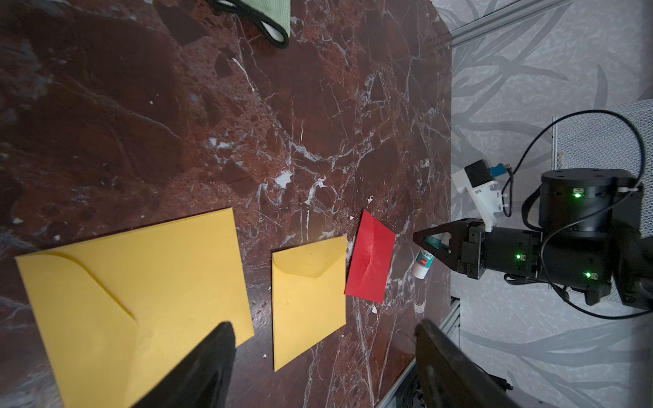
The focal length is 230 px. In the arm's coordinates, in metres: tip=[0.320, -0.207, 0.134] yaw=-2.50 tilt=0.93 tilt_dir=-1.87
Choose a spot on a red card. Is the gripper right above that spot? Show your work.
Red card: pixel (375, 240)
Spot straight below the gripper: (210, 275)
Error right in the image ≈ 0.237 m
Error up in the image ≈ 0.003 m
Image right, in the arm's axes = (cos(yaw), sin(yaw)) = (cos(-2.50), sin(-2.50)) = (-0.801, -0.598)
Image up, in the arm's axes = (-sin(yaw), cos(yaw)) = (0.598, -0.801)
Move = error right · image right + error up · image up = 0.237 · (-0.801, -0.598) + 0.003 · (0.598, -0.801) = (-0.188, -0.144) m
Target = tip + move = (0.320, -0.207) + (-0.188, -0.144) = (0.132, -0.351) m
Distance to move = √((-0.188)² + (-0.144)²) = 0.237 m
Lined up (within 0.02 m)? 0.237 ≥ 0.02, so no
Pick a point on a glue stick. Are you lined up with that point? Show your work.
Glue stick: pixel (425, 257)
Spot straight below the gripper: (210, 275)
Error right in the image ≈ 0.347 m
Error up in the image ≈ -0.032 m (as if seen from straight overhead; perspective puts the point's pixel above the landing spot)
Image right, in the arm's axes = (cos(yaw), sin(yaw)) = (cos(-2.50), sin(-2.50)) = (-0.801, -0.598)
Image up, in the arm's axes = (-sin(yaw), cos(yaw)) = (0.598, -0.801)
Move = error right · image right + error up · image up = 0.347 · (-0.801, -0.598) + (-0.032) · (0.598, -0.801) = (-0.297, -0.182) m
Target = tip + move = (0.320, -0.207) + (-0.297, -0.182) = (0.023, -0.389) m
Distance to move = √((-0.297)² + (-0.182)²) = 0.348 m
Lined up (within 0.02 m)? 0.348 ≥ 0.02, so no
